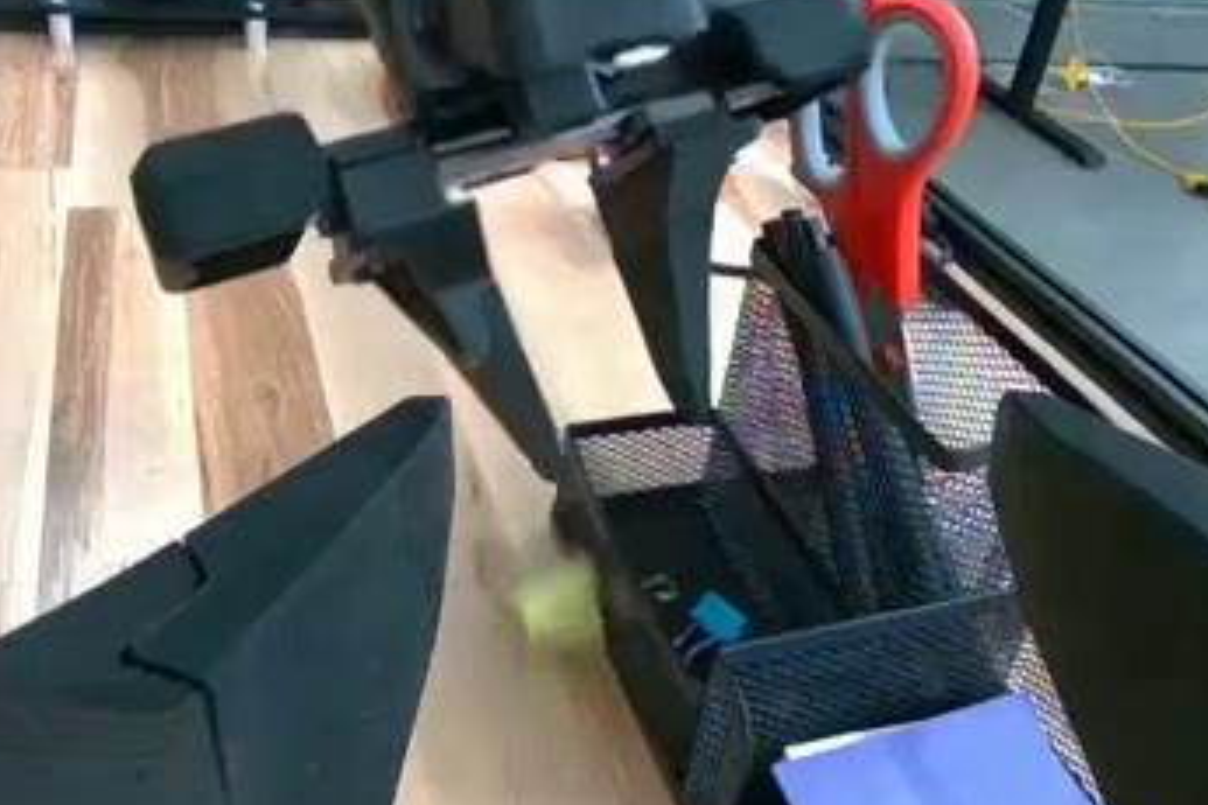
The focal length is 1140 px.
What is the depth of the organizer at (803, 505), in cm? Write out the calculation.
True span ≈ 13.8 cm
Edge pixels: (768, 262), (851, 731)
Span in the image = √((851 − 768)² + (731 − 262)²) = 476 px
Depth = focal length × true span / span in the image = 1140 × 13.8 / 476 = 33.1 cm
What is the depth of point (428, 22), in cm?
26.5
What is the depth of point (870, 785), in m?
0.263
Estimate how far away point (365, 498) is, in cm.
8.0
